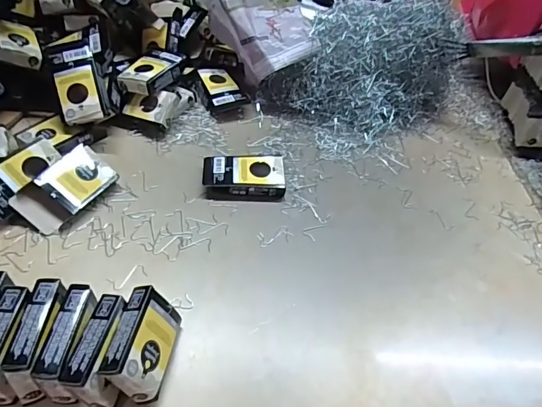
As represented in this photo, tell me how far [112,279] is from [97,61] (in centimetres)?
28.6

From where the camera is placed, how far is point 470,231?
20.04 inches

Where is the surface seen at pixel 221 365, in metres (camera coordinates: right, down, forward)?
(-0.043, 0.142, 0.361)

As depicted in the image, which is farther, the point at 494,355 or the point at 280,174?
the point at 280,174

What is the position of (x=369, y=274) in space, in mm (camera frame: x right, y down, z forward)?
(106, 77, 447)

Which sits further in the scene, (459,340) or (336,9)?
(336,9)

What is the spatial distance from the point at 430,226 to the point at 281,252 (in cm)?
19.6

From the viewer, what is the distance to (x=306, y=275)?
43.5 cm

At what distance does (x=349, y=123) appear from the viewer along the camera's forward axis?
61.1cm

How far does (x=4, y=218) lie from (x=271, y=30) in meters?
0.408

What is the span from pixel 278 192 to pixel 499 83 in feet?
1.594

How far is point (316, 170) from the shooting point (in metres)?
0.550

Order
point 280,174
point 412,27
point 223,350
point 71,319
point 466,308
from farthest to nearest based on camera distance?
1. point 412,27
2. point 280,174
3. point 466,308
4. point 223,350
5. point 71,319

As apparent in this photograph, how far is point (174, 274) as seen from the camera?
0.419m

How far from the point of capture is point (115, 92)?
0.542 metres

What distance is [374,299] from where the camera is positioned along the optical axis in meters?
0.424

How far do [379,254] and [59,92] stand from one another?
42.4cm

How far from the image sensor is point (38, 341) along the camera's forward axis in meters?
0.304

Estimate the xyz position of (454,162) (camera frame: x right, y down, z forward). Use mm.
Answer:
(266, -59, 601)

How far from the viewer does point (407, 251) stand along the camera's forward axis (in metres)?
0.478

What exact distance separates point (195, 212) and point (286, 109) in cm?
24.4

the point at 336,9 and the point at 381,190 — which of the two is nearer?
the point at 381,190

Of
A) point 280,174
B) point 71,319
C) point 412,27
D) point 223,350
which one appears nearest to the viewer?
point 71,319
